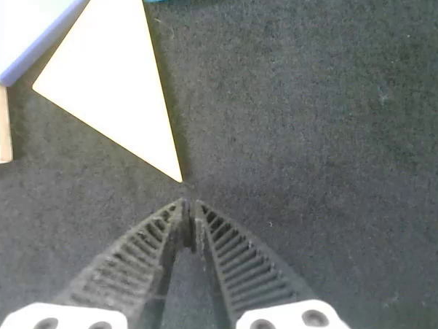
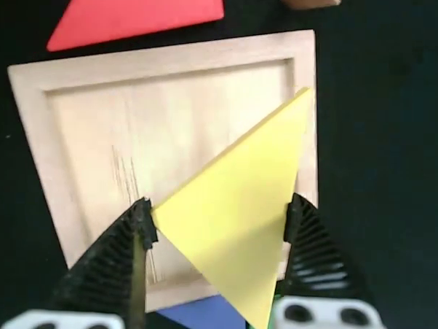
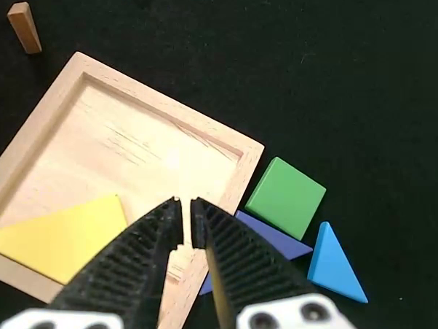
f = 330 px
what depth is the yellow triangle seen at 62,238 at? 165 millimetres
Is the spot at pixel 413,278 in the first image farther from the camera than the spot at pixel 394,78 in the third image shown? Nope
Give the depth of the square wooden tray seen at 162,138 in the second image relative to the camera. 145 millimetres
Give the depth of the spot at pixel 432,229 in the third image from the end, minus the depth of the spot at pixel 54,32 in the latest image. -53 millimetres
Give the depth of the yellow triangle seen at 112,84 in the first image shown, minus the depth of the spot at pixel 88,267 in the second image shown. 45 millimetres
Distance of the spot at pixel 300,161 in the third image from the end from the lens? 140 millimetres
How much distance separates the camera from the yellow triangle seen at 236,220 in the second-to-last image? 129 millimetres
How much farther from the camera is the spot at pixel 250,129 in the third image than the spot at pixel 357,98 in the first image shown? 60 millimetres
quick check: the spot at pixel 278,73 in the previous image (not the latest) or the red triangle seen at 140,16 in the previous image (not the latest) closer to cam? The red triangle seen at 140,16 in the previous image (not the latest)
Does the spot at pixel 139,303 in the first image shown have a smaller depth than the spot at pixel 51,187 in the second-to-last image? Yep
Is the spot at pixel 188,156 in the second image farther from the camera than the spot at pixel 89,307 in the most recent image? Yep
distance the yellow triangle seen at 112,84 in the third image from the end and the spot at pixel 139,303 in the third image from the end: 90 millimetres
